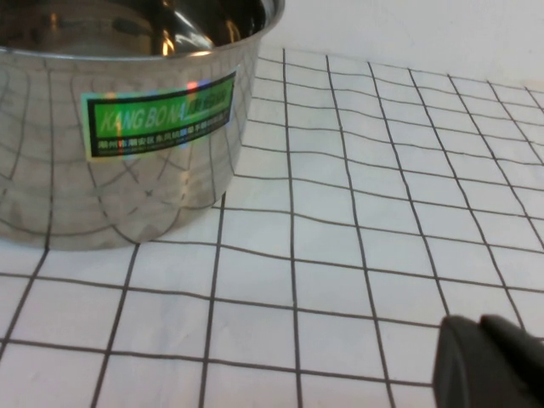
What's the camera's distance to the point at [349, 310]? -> Approximately 30.4 cm
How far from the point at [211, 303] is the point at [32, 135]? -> Approximately 12.4 cm
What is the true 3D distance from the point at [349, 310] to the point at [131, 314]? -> Approximately 12.4 cm
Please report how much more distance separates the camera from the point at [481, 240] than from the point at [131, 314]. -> Approximately 10.9 cm
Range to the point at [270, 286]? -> Approximately 30.4 cm
